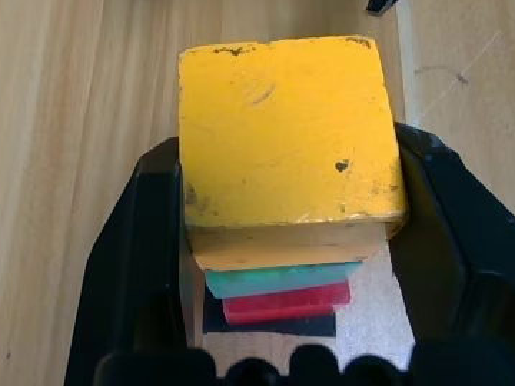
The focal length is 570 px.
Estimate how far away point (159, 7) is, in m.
0.27
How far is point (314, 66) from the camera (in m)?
0.12
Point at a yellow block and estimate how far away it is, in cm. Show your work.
Pixel: (288, 142)
Endpoints: (181, 161), (394, 141)
Apparent size = sqrt((394 - 181)^2 + (161 - 141)^2) = 214 px
Physical size: about 4.1 cm
Distance from the camera = focal length * physical size / apparent size = 570 * 4.1 / 214 = 10.9 cm
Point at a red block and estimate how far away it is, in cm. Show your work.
Pixel: (319, 299)
Endpoints: (225, 314), (350, 295)
Apparent size = sqrt((350 - 225)^2 + (314 - 295)^2) = 126 px
Physical size: about 4.2 cm
Distance from the camera = focal length * physical size / apparent size = 570 * 4.2 / 126 = 19.0 cm
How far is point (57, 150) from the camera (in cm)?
24.7
